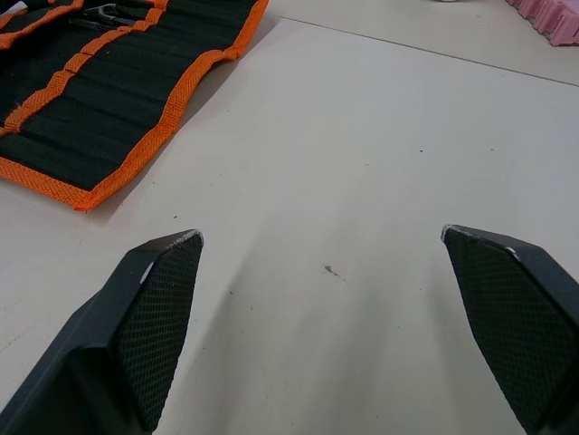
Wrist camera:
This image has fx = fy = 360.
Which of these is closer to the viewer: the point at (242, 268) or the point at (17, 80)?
point at (242, 268)
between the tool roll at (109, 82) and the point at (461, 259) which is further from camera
tool roll at (109, 82)
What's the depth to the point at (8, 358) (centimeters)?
11.2
